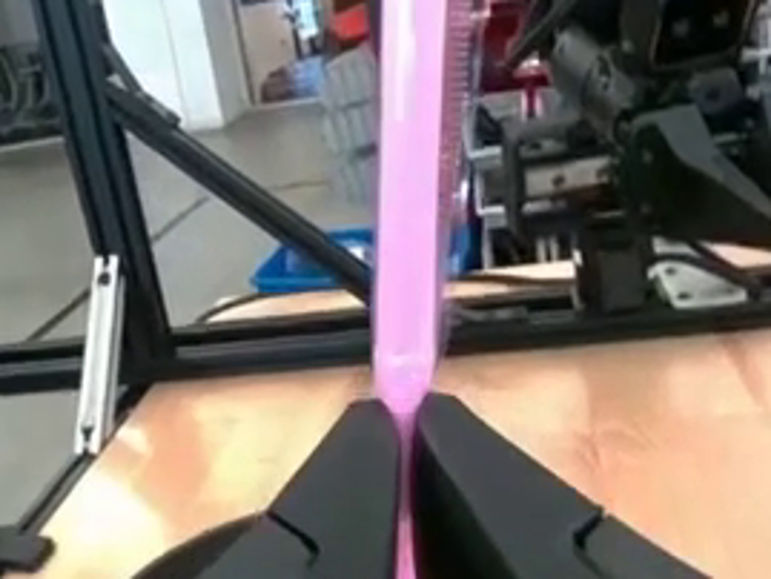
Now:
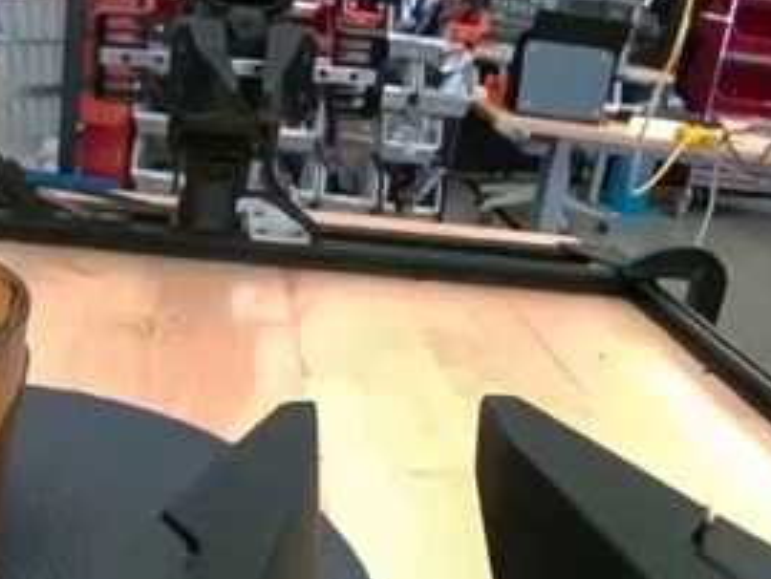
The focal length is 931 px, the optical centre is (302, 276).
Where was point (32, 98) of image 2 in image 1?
[361, 160]
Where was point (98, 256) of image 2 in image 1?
[503, 361]
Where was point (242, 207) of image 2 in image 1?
[654, 273]
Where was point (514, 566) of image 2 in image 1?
on the gripper
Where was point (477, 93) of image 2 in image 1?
out of view
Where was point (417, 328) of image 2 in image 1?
out of view
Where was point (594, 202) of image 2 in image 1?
out of view
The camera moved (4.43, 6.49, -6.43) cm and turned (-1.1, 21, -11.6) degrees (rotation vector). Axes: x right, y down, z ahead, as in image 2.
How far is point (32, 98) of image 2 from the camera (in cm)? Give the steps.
Match in image 1: (361, 160)
Lens distortion: small
With the camera's turn undone = (361, 160) rotated by (1.1, -21, 11.6) degrees = (39, 116)
Shift in y = 116 - 98 = 18 px
Pixels from centre = 116 - 276 = -160 px
Depth = (focal length × move down - pixels from centre × move ahead) / shift = (931 × 6.49 - (-160) × (-6.43)) / 18 = (6042.19 - 1028.8) / 18 = 5013.39 / 18 = 278.5 cm
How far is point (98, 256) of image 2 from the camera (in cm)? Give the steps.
Match in image 1: (503, 361)
Lens distortion: small
With the camera's turn undone = (503, 361) rotated by (1.1, -21, 11.6) degrees = (141, 346)
Shift in y = 346 - 256 = 90 px
Pixels from centre = 346 - 276 = 70 px
Depth = (focal length × move down - pixels from centre × move ahead) / shift = (931 × 6.49 - 70 × (-6.43)) / 90 = (6042.19 - (-450.1)) / 90 = 6492.29 / 90 = 72.1 cm
